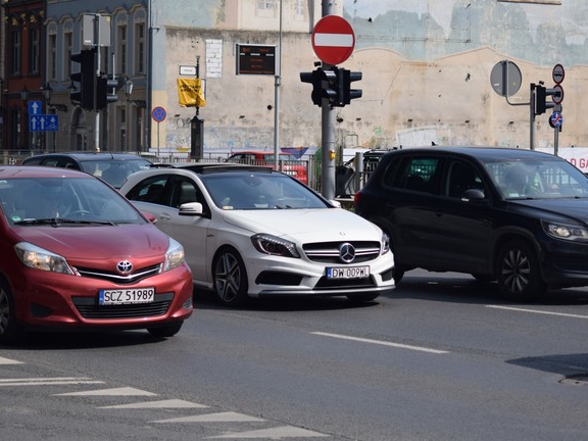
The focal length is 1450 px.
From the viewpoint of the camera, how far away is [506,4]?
71.7 m

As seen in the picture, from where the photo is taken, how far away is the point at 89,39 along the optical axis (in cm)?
3170

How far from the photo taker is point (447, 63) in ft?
231

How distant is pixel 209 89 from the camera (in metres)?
67.0

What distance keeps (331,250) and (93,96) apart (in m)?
15.0

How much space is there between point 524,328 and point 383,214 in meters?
4.82

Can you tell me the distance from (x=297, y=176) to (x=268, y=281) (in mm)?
25117

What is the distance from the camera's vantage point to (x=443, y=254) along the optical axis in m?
17.4

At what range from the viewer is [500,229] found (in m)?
16.6

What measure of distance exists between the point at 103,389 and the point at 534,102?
63.5 feet

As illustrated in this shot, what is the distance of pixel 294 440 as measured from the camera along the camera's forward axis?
799 centimetres

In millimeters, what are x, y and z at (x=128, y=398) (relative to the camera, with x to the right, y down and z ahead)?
(-1079, 1158, 9413)

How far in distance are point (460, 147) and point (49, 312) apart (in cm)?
782

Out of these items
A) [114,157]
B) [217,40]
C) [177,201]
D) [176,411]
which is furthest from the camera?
[217,40]

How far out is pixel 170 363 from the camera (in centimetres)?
1115

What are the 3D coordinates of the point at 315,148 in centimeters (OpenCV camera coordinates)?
(103, -336, 6756)

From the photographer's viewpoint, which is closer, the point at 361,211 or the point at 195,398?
the point at 195,398

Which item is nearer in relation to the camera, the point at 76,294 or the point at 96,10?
the point at 76,294

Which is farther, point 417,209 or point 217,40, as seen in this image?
point 217,40

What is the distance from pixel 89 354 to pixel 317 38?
12305mm

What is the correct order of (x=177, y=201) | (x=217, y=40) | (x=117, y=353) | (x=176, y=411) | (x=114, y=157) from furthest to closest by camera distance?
(x=217, y=40) → (x=114, y=157) → (x=177, y=201) → (x=117, y=353) → (x=176, y=411)

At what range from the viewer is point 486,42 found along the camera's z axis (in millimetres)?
71191

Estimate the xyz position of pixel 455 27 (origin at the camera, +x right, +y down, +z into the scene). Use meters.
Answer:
(7.90, -9.45, 70.58)
